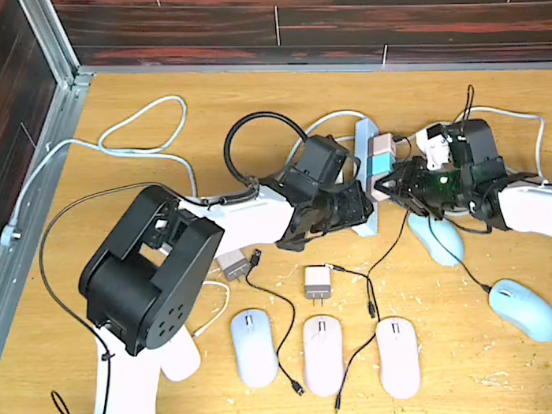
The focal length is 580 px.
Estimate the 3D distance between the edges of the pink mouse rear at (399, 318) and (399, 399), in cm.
11.0
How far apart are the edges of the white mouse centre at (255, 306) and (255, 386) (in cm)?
11.1
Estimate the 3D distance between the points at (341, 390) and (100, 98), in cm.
74.8
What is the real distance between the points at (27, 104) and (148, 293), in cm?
76.8
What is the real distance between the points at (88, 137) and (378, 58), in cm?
60.7
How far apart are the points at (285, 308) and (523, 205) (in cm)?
41.1
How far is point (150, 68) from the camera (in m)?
1.252
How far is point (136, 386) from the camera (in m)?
0.583
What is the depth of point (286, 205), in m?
0.704
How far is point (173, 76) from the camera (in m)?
1.237
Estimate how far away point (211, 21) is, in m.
1.158
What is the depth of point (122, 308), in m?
0.520
